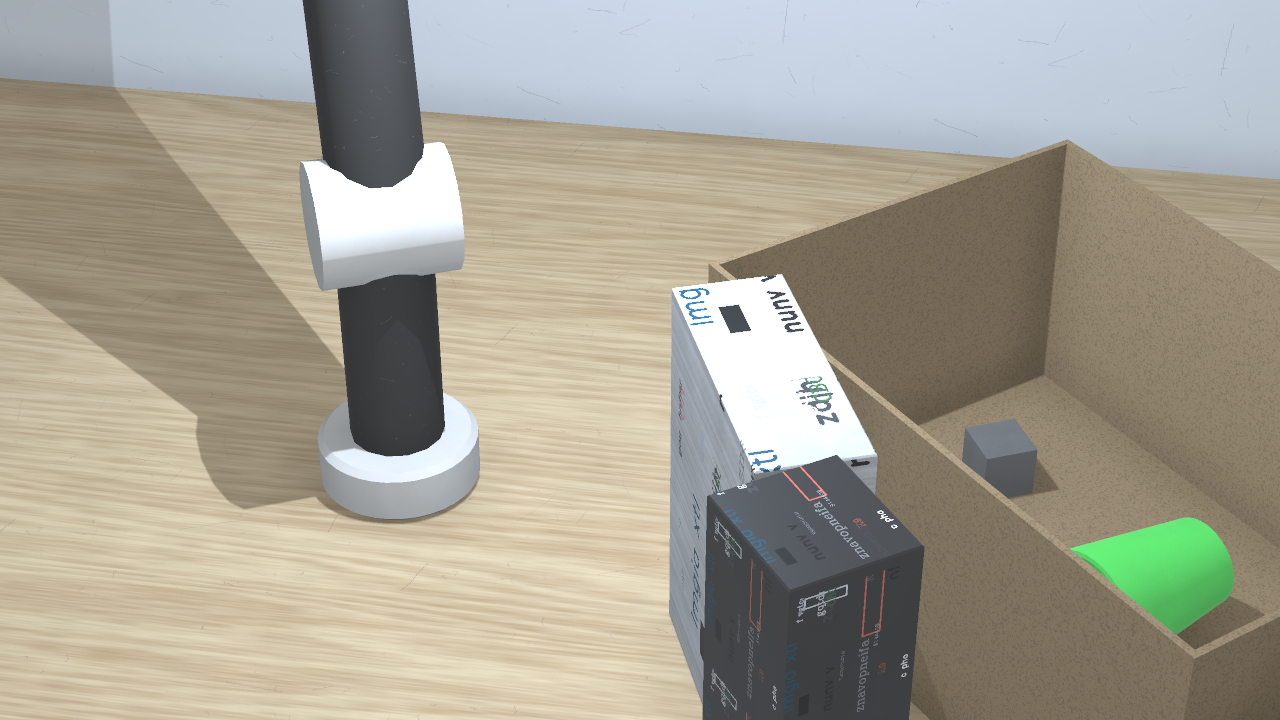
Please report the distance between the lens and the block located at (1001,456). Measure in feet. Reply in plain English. The picture puts the block located at (1001,456) at a depth of 4.3 feet.
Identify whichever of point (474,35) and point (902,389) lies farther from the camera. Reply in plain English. As for point (474,35) and point (902,389), the farther away is point (474,35).
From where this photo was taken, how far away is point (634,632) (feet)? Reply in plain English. The range from the camera to point (634,632) is 4.1 feet.
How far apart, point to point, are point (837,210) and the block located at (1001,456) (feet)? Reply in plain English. The real-world distance between point (837,210) and the block located at (1001,456) is approximately 1.1 feet.
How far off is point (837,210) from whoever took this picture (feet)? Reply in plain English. Seen from the camera, point (837,210) lies at a depth of 5.3 feet.
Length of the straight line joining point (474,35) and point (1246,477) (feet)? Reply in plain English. A string stretched from point (474,35) to point (1246,477) would measure 2.3 feet.
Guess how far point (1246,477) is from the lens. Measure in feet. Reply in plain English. Point (1246,477) lies at roughly 4.3 feet from the camera.
